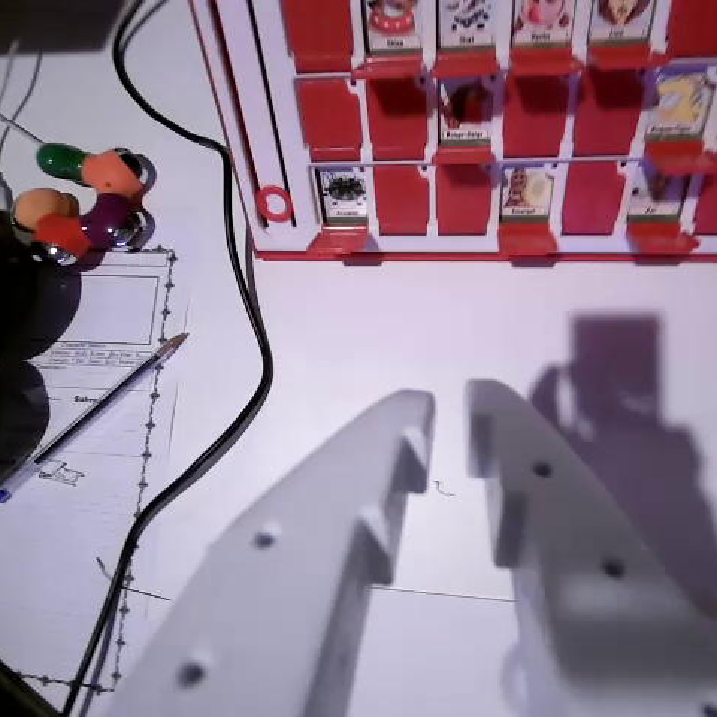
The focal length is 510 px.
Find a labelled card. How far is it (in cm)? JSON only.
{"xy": [526, 187], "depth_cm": 25.5}
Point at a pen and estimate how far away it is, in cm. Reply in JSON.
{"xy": [24, 471], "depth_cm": 29.5}
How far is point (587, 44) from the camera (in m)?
0.216
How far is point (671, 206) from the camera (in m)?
0.254
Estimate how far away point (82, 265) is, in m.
0.311
